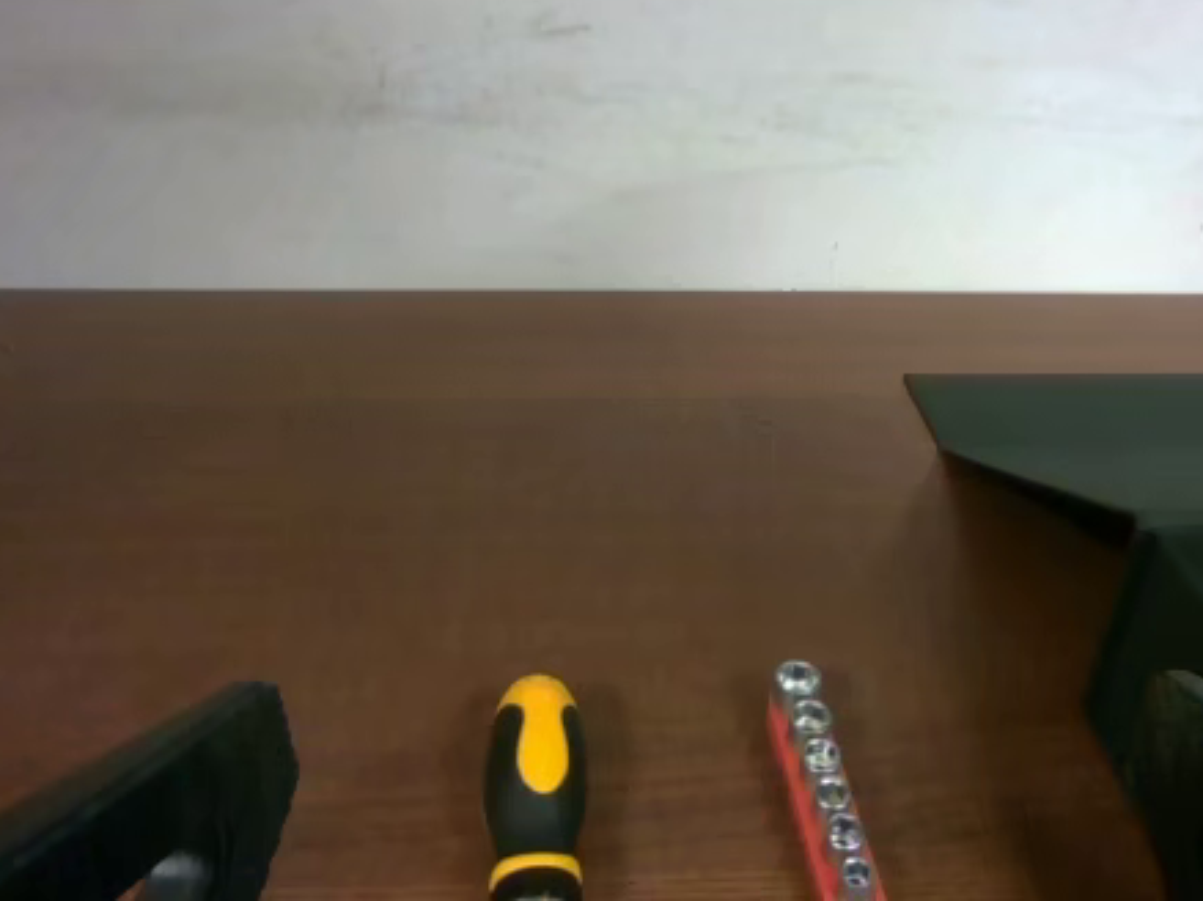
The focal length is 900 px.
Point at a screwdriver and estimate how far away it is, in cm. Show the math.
Position in the image: (536, 767)
Endpoints: (484, 787), (586, 787)
Size in pixels = 586 - 484 = 102 px
True size ≈ 2.8 cm
Distance from the camera = focal length × true size / size in pixels = 900 × 2.8 / 102 = 24.7 cm
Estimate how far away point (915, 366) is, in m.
0.542
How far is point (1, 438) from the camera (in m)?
0.430
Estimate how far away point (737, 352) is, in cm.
54.6
